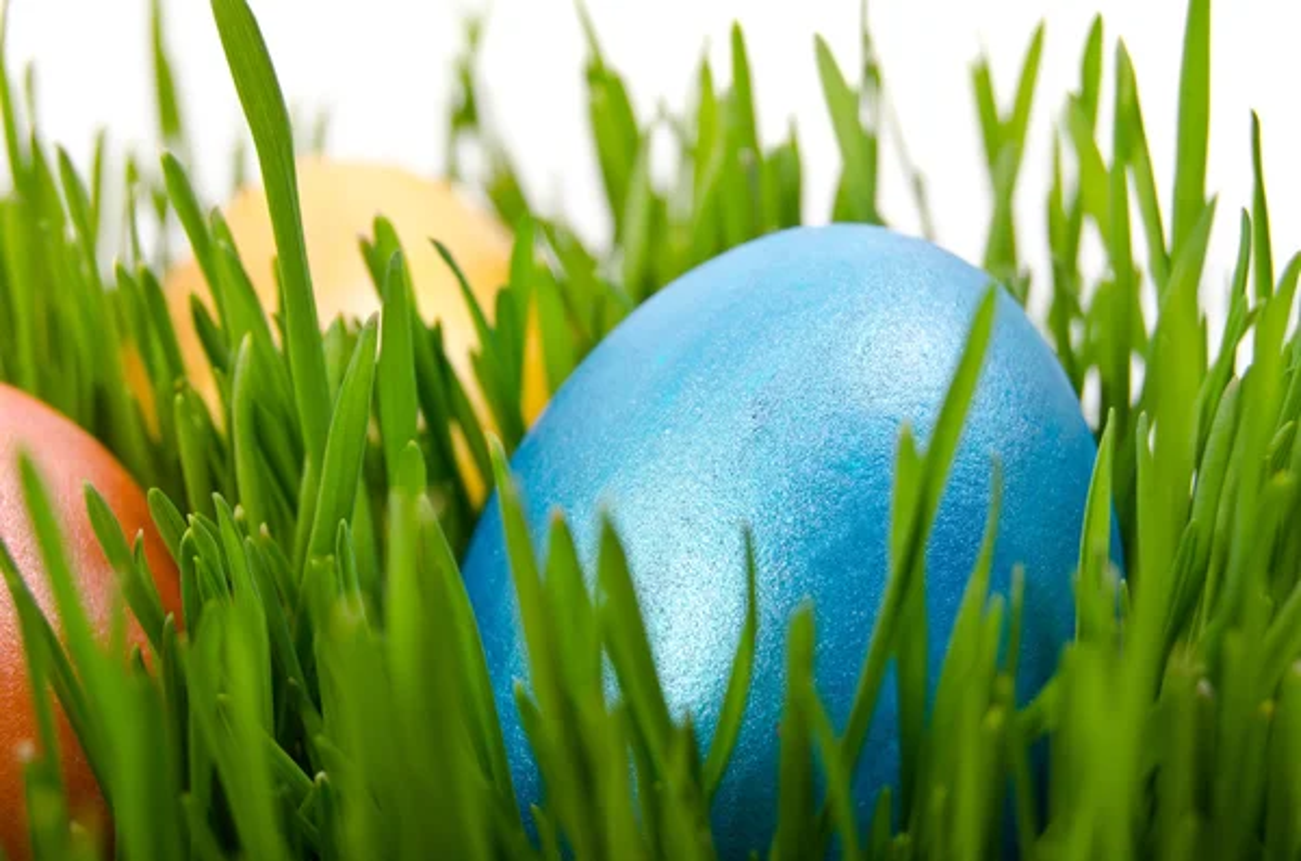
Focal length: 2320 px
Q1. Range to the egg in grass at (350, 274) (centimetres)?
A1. 27.6

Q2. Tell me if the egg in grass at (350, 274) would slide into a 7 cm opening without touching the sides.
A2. Yes.

